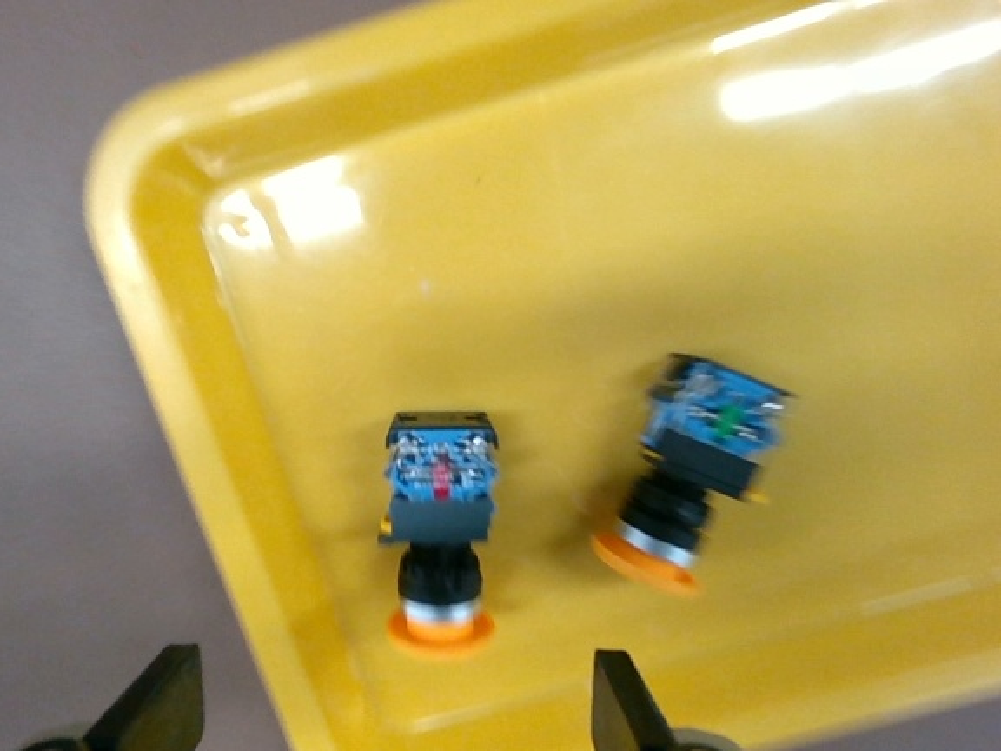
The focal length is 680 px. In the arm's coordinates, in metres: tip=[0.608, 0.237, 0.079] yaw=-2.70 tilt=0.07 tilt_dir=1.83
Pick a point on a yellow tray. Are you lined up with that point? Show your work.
Yellow tray: pixel (477, 204)
Going straight down, the gripper lands at: (417, 562)
Gap right in the picture ≈ 0.022 m
Gap up in the picture ≈ 0.119 m
Picture right, in the arm's axes = (cos(yaw), sin(yaw)) = (cos(-2.70), sin(-2.70)) = (-0.904, -0.427)
Picture up, in the arm's axes = (-sin(yaw), cos(yaw)) = (0.427, -0.904)
Move = gap right × picture right + gap up × picture up = 0.022 × (-0.904, -0.427) + 0.119 × (0.427, -0.904) = (0.031, -0.117) m
Goal = tip + move = (0.608, 0.237) + (0.031, -0.117) = (0.639, 0.120) m
Length of the move = √(0.031² + (-0.117)²) = 0.121 m
Lined up (within 0.02 m)? 0.121 ≥ 0.02, so no
